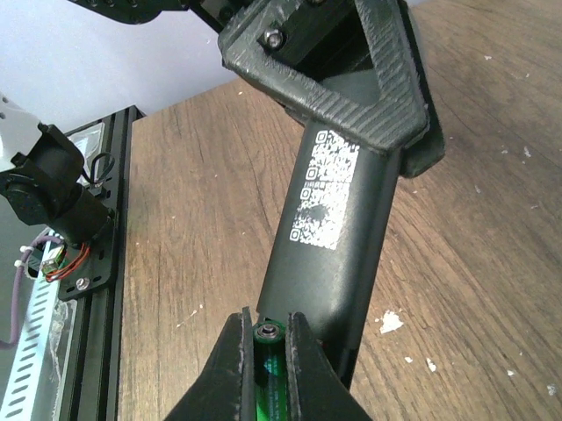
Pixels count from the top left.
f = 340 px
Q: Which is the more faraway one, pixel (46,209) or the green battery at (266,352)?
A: pixel (46,209)
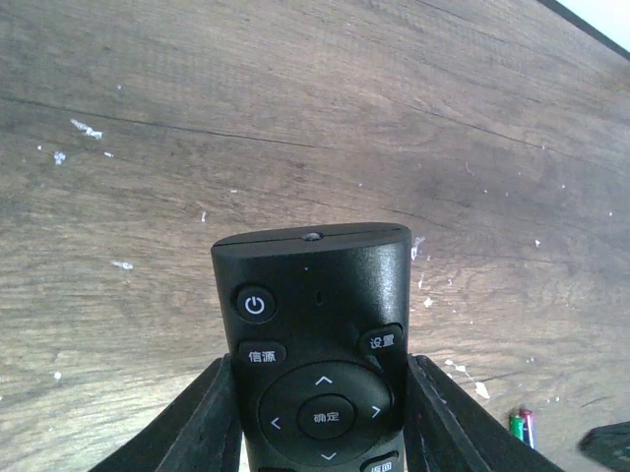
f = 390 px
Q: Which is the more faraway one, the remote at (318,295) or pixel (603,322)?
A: pixel (603,322)
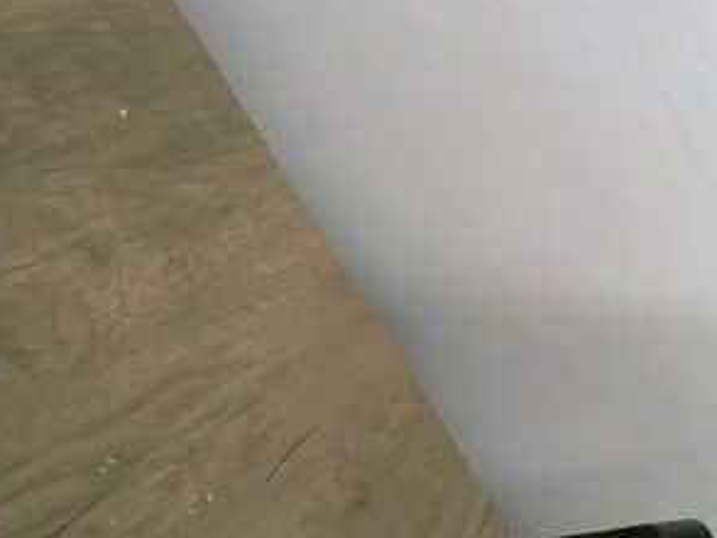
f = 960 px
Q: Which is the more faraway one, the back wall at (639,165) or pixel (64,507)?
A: back wall at (639,165)
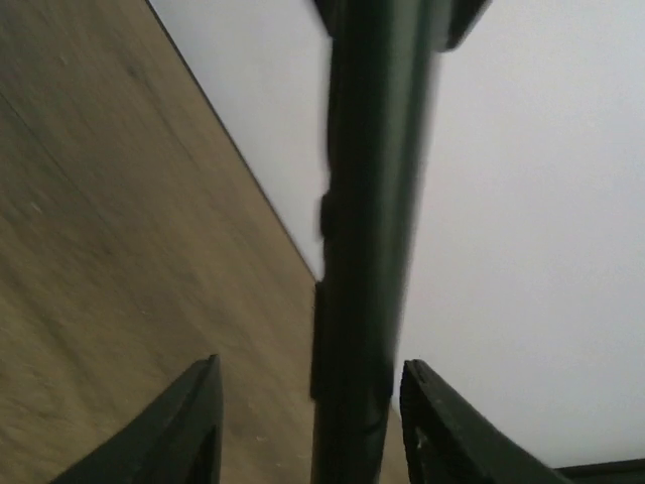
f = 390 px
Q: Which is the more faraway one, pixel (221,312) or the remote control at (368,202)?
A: pixel (221,312)
